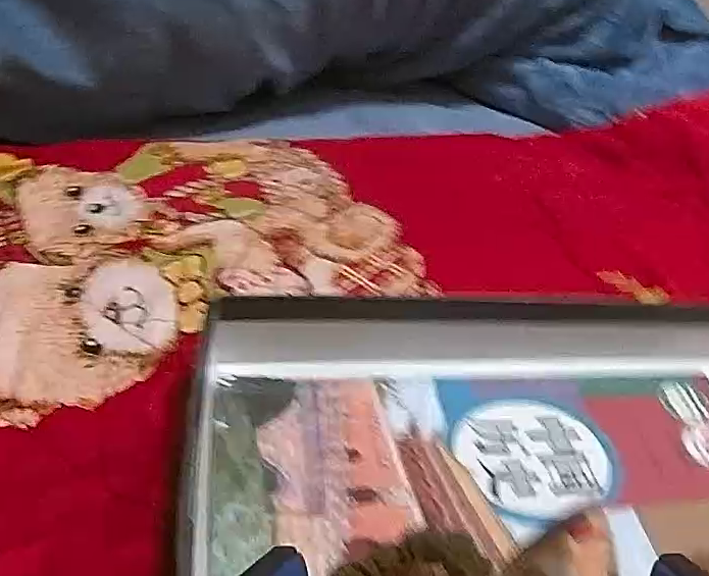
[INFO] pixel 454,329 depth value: 381mm.
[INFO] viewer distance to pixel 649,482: 317mm.
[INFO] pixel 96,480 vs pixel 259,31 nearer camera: Pixel 96,480.
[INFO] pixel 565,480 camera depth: 316mm.
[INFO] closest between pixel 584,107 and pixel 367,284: Pixel 367,284.
